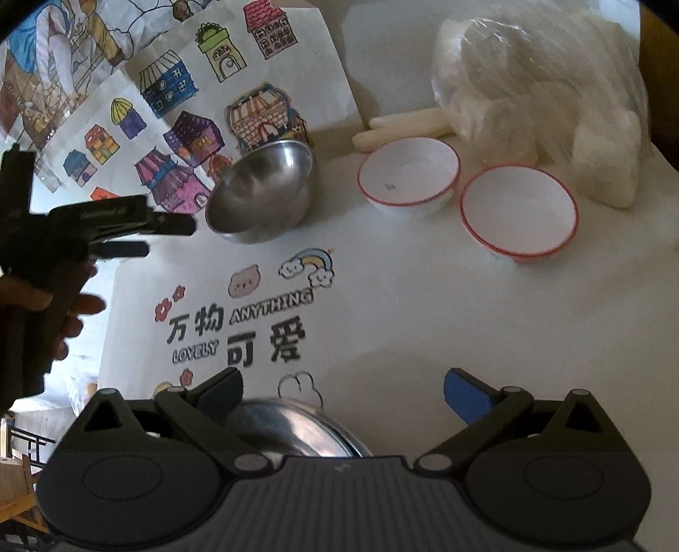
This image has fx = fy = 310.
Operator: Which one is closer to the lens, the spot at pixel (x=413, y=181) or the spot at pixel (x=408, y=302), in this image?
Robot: The spot at pixel (x=408, y=302).
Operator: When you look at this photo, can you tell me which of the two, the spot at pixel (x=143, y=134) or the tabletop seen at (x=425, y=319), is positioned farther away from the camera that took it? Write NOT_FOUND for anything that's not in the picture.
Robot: The spot at pixel (x=143, y=134).
